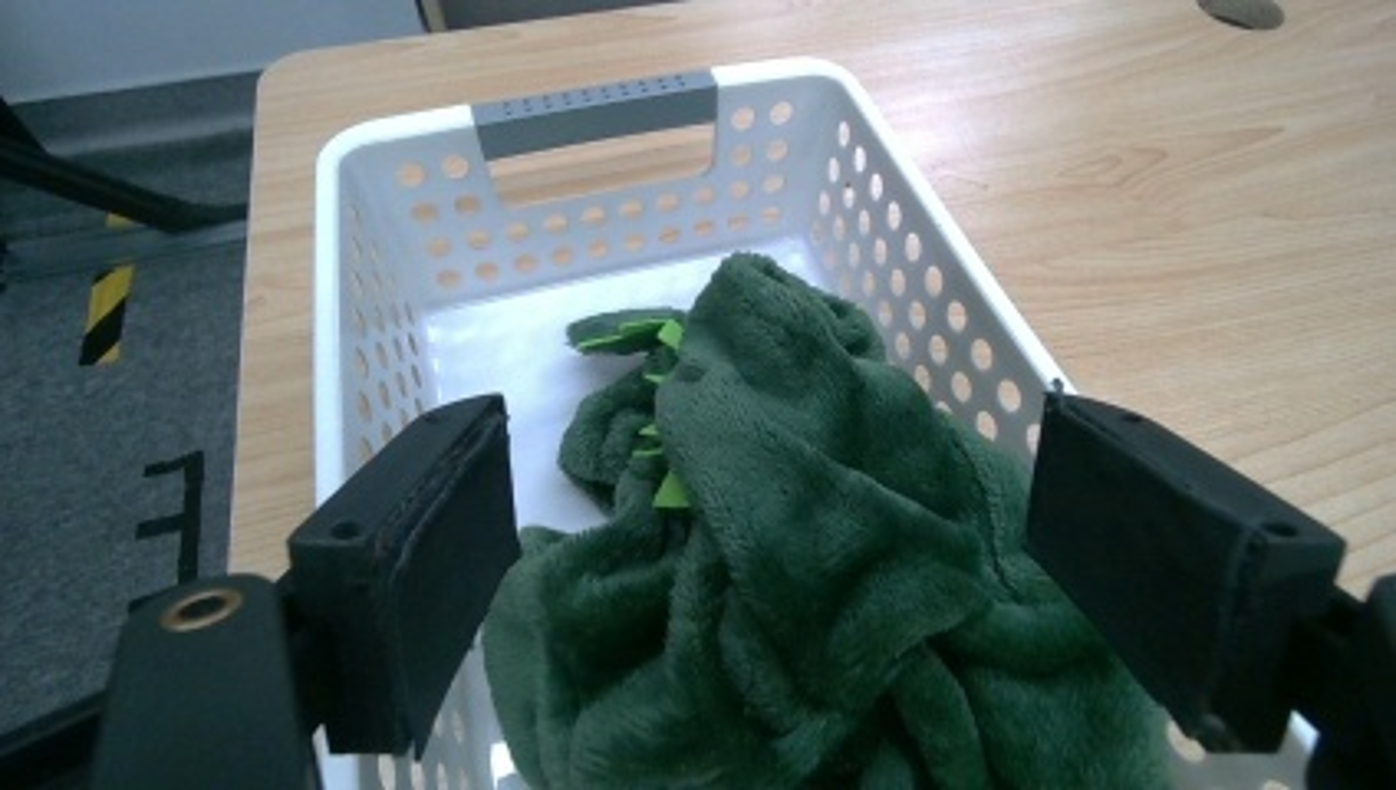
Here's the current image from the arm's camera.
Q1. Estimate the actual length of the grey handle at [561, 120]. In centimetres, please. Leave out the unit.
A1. 7.8

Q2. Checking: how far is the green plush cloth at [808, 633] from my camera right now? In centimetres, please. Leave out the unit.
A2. 13.5

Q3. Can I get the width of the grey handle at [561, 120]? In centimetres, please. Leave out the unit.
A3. 1.7

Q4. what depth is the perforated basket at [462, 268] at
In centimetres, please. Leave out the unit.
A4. 26.0

